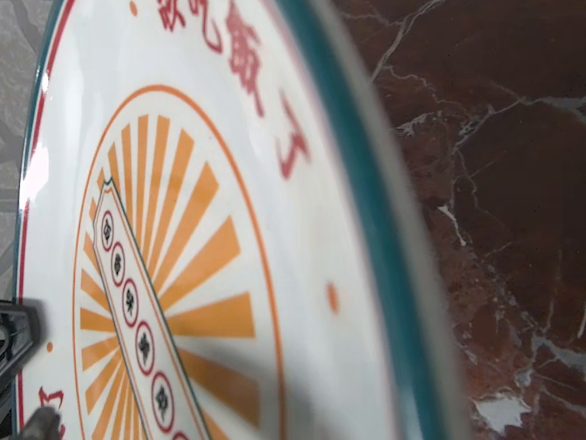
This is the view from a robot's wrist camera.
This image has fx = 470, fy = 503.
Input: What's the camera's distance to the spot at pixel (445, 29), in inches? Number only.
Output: 14.0
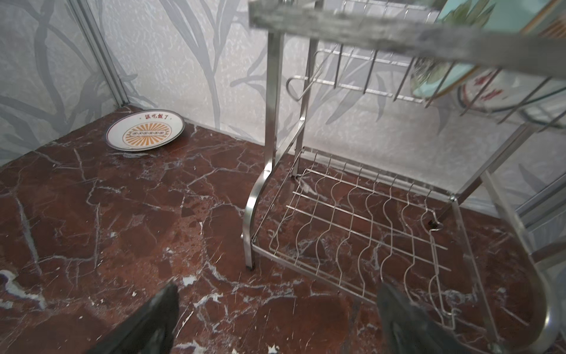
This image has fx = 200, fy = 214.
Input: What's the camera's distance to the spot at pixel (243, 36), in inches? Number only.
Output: 18.3
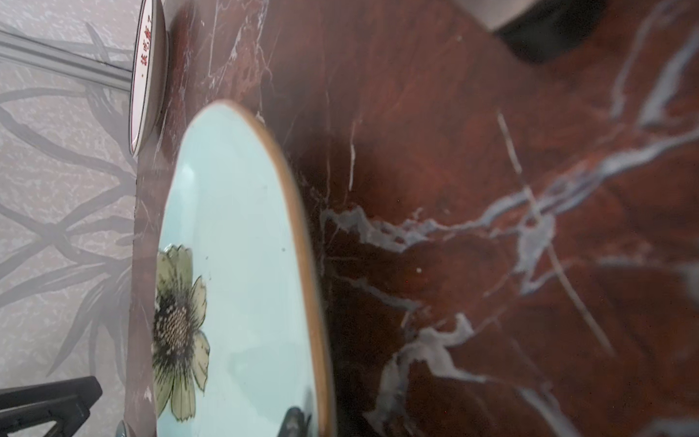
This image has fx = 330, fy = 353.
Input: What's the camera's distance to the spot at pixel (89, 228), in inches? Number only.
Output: 21.9
